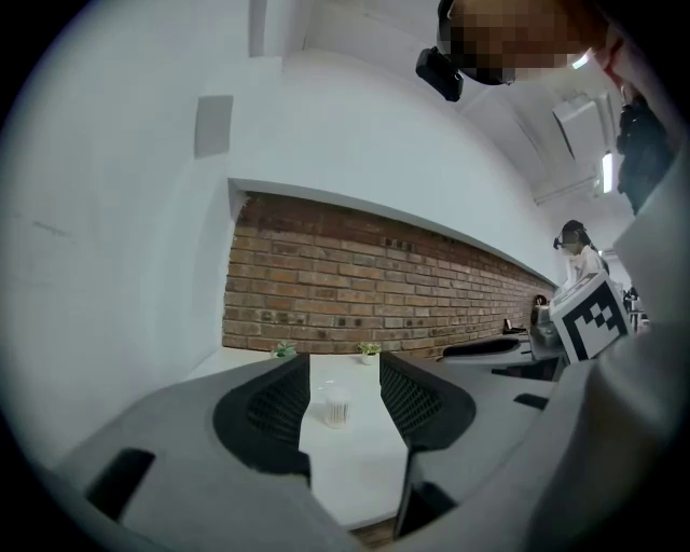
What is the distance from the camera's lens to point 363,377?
489 millimetres

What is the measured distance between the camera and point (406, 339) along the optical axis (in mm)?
781

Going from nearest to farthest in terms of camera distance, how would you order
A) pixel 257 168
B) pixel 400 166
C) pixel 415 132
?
1. pixel 257 168
2. pixel 400 166
3. pixel 415 132

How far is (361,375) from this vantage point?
0.50 meters

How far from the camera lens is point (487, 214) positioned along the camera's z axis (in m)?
0.91

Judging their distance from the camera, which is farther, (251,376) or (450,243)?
(450,243)

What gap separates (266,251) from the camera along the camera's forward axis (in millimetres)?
645

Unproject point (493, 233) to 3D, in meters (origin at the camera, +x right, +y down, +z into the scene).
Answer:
(1.079, -0.295, 0.913)

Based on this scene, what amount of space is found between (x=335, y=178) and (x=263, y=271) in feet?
1.58

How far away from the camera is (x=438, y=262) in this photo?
90.4cm

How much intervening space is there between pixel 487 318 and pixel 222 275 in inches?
67.81

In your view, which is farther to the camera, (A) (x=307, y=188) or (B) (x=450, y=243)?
(B) (x=450, y=243)

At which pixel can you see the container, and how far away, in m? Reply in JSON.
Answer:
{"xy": [336, 410], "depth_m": 0.259}

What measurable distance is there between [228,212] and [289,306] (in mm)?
460

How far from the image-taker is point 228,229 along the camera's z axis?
1.872 feet

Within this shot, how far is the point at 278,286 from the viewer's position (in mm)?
643

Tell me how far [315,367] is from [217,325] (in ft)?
1.36

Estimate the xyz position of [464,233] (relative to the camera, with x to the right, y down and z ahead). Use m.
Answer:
(0.693, -0.236, 0.799)
